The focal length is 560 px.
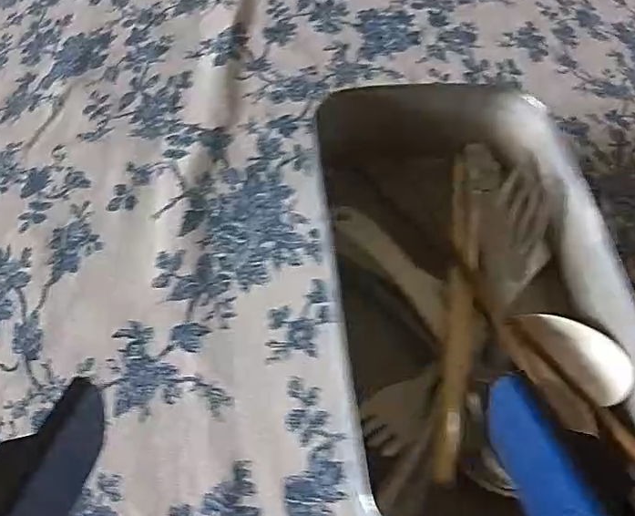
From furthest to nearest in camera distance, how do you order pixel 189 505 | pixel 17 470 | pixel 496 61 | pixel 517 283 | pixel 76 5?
pixel 76 5, pixel 496 61, pixel 517 283, pixel 189 505, pixel 17 470

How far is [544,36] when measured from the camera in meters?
0.40

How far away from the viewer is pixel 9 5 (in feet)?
1.39

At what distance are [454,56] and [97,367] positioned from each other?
1.009 ft

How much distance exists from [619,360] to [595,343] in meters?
0.01

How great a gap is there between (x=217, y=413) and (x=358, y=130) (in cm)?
15.5

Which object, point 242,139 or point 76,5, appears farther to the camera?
point 76,5

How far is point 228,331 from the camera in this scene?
0.828 ft

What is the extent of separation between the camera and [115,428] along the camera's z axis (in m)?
0.22

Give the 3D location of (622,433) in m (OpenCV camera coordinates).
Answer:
(0.123, 0.072, 0.195)

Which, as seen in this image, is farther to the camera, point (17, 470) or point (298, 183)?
point (298, 183)

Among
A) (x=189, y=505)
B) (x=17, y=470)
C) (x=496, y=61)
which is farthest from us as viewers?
(x=496, y=61)

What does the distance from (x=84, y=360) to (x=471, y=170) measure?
205 mm

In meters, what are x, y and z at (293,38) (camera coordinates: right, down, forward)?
(-0.016, -0.157, 0.380)

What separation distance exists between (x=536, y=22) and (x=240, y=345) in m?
0.35

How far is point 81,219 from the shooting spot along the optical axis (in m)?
0.29

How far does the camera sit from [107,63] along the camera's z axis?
366 mm

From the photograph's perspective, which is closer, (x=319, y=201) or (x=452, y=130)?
(x=319, y=201)

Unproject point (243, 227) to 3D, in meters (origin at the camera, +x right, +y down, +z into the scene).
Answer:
(-0.038, -0.016, 0.286)

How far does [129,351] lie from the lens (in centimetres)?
24.5

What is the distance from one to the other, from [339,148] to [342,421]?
0.14 m

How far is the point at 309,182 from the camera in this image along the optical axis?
303 mm

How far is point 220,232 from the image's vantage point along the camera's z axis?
0.933 ft
